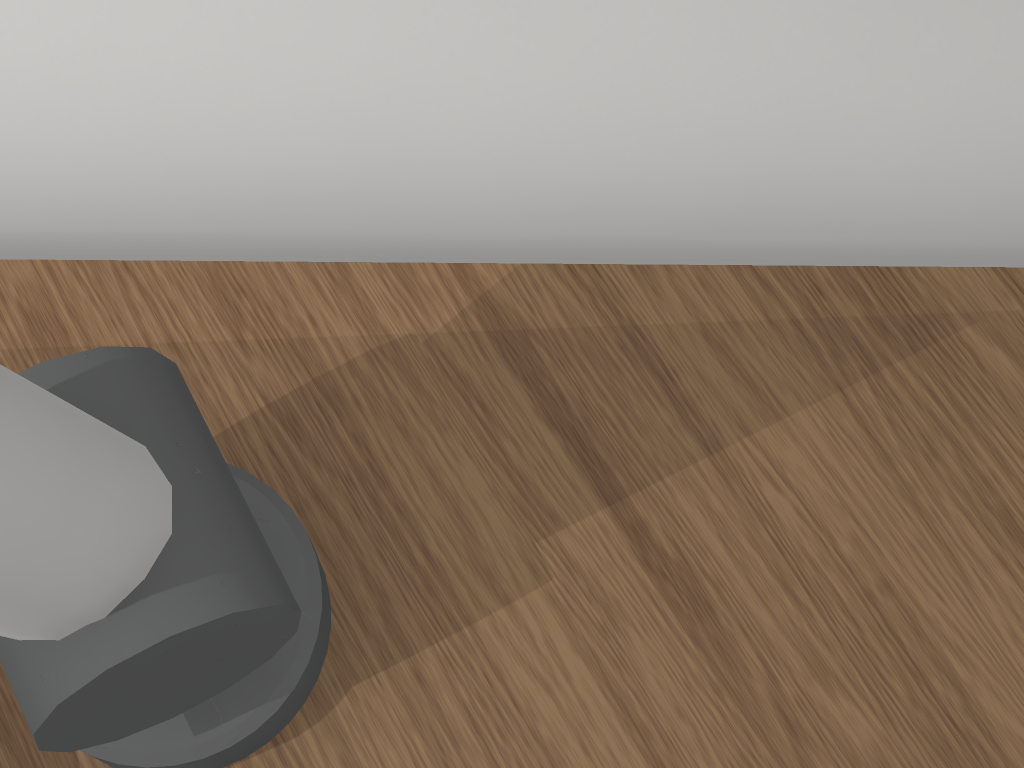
Need depth of the spot at 205,698 from the camera.

About 47.7 cm.

What distance separates the spot at 973,198 from the camera?

About 19.6 cm.

Say the depth of the spot at 907,235.

About 20.0 cm.

Could you figure out which of the spot at 1,266 and the spot at 257,706 is farther away?

The spot at 1,266.

